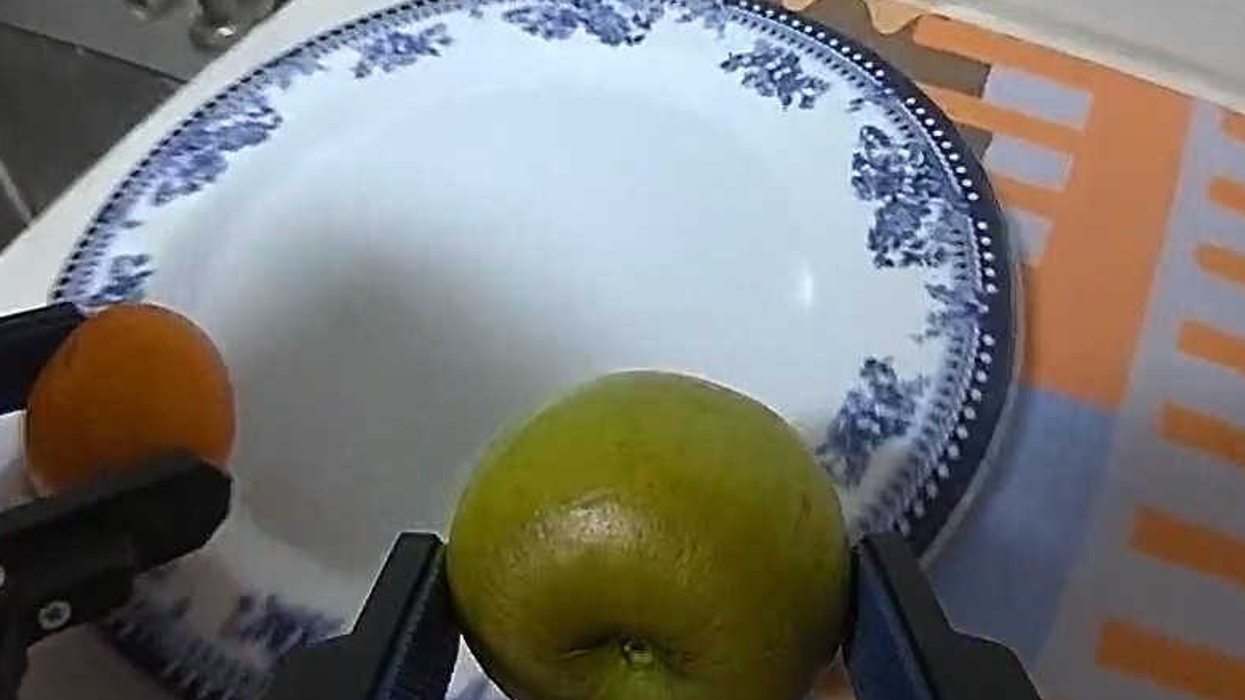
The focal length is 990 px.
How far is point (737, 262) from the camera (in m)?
0.213
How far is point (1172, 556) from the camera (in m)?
0.159
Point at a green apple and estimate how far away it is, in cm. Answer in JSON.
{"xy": [646, 561], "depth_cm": 10.1}
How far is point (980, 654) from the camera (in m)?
0.091
